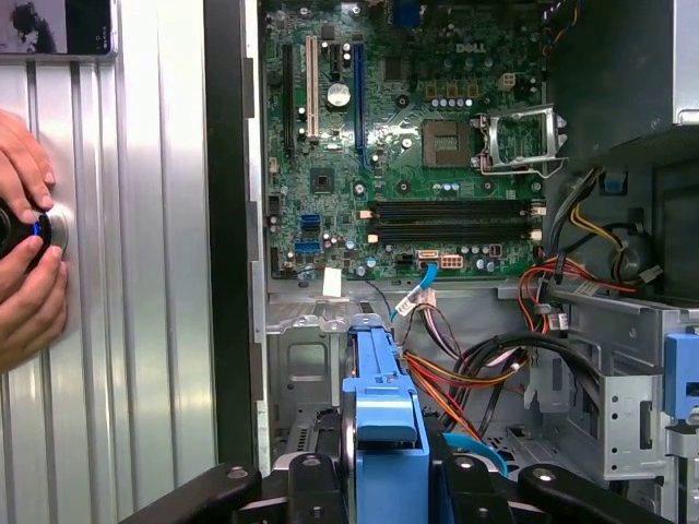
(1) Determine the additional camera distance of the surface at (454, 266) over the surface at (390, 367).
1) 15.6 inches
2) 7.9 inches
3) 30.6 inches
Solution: 2
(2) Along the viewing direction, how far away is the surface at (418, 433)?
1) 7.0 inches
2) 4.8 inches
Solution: 2
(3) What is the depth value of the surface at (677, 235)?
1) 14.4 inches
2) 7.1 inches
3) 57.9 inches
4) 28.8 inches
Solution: 1
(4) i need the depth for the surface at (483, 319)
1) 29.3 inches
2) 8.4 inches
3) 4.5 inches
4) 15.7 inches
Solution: 4
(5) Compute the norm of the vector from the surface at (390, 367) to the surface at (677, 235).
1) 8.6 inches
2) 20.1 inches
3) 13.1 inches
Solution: 3
